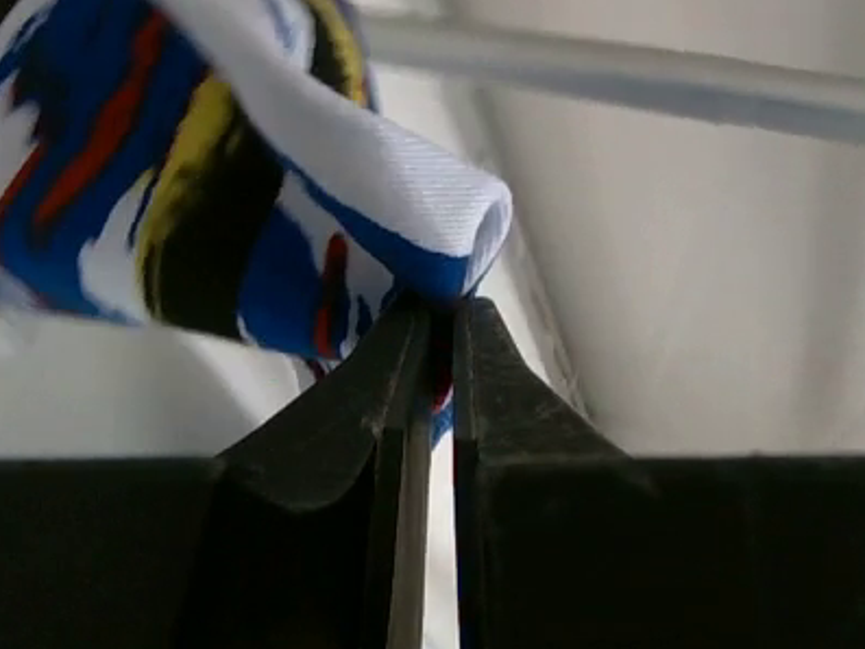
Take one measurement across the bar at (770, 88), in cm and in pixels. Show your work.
Real span ≈ 2.1 cm
Edges: (764, 129), (774, 66)
Apparent span = √((774 − 764)² + (129 − 66)²) = 64 px
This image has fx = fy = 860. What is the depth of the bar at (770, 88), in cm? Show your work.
Depth = focal length × real span / apparent span = 860 × 2.1 / 64 = 28.2 cm
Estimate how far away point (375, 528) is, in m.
0.066
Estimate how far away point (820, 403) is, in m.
0.748
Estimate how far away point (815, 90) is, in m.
0.268
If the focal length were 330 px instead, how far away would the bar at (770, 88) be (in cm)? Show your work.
Depth = focal length × real span / apparent span = 330 × 2.1 / 64 = 10.8 cm
